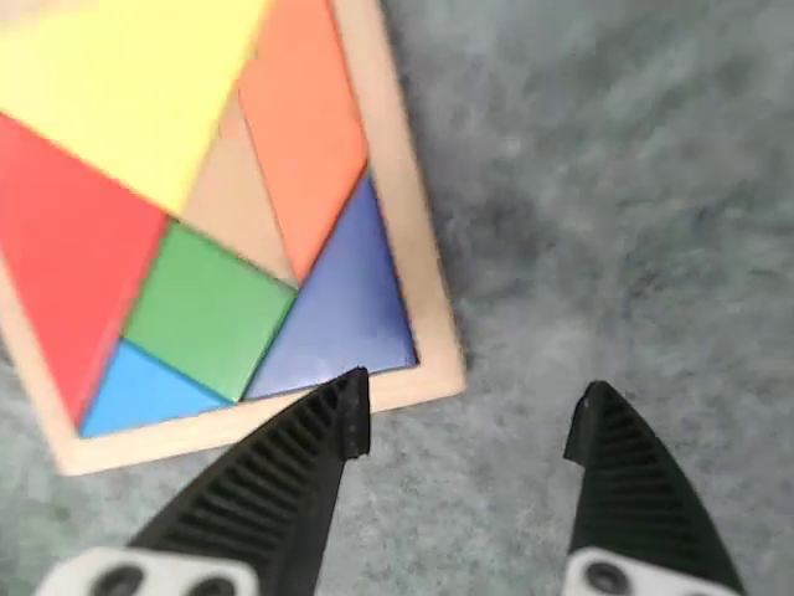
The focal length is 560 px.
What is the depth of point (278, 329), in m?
0.151
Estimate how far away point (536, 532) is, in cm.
15.8
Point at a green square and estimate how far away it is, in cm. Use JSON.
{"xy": [204, 311], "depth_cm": 15.2}
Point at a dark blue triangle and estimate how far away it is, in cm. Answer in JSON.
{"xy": [341, 311], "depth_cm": 14.8}
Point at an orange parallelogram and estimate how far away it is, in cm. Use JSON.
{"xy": [303, 123], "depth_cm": 13.5}
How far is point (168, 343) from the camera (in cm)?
15.6
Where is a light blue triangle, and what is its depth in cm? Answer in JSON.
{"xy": [138, 391], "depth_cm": 16.1}
